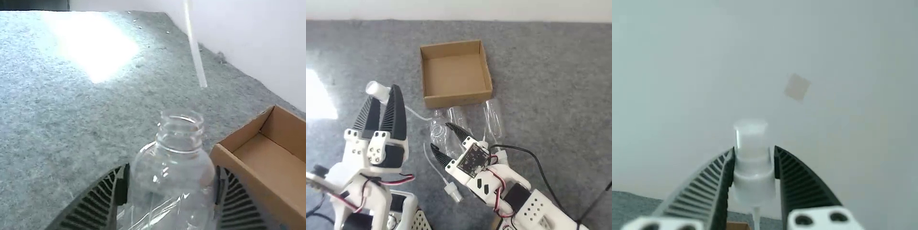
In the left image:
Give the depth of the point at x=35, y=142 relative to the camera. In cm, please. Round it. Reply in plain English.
Maybe 28 cm.
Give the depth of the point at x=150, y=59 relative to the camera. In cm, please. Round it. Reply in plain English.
Maybe 50 cm.
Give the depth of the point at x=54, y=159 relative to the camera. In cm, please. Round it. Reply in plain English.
Maybe 26 cm.
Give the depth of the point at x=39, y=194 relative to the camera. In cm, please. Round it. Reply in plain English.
Maybe 23 cm.
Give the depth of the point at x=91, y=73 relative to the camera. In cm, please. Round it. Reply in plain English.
Maybe 42 cm.
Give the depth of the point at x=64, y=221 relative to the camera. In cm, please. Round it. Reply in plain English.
Maybe 9 cm.
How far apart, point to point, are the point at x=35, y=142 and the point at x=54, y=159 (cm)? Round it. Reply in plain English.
Just about 3 cm.
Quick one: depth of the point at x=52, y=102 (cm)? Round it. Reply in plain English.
Depth: 34 cm.
